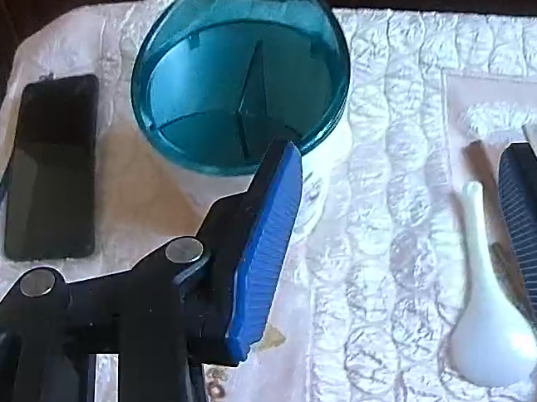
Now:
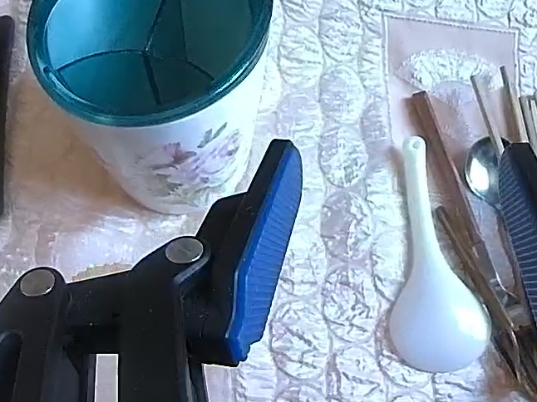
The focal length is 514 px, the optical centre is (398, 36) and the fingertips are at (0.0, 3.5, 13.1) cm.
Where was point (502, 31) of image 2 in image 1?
out of view
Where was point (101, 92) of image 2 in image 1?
[198, 146]
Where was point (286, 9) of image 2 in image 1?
[354, 69]
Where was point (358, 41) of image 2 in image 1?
[420, 97]
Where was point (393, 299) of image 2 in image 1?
[454, 323]
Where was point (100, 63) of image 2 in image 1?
[197, 121]
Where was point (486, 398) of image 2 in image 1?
out of view
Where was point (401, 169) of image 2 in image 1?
[461, 210]
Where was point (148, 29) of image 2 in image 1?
[238, 92]
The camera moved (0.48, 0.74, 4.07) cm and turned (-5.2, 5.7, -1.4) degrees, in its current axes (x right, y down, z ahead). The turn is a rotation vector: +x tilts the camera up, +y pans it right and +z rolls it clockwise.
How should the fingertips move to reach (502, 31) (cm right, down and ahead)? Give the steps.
Same point in image 1: out of view, so can't triangulate
Estimated depth: about 37.9 cm
Right of the camera = (x - centre x) * depth / focal length = (502 - 398) * 37.9 / 514 = 7.7 cm
Down from the camera = (y - centre y) * depth / focal length = (31 - 36) * 37.9 / 514 = -0.4 cm
From the fingertips = (right, down, depth) - fingertips = (7.7, -0.4, 37.9) - (0.0, 3.5, 13.1) = (7.7, -3.9, 24.8) cm
Is that point where the fingertips would close? no
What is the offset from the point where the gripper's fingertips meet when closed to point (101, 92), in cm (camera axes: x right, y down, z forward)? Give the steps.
Same point in image 1: (198, 146)
Lens distortion: too large to triangulate
Estimated depth: about 22.5 cm
Right of the camera: about -14.8 cm
Down from the camera: about 2.8 cm
From the fingertips = (right, down, depth) - fingertips = (-14.8, 2.8, 22.5) - (0.0, 3.5, 13.1) = (-14.8, -0.7, 9.4) cm
Is that point where the fingertips would close? no
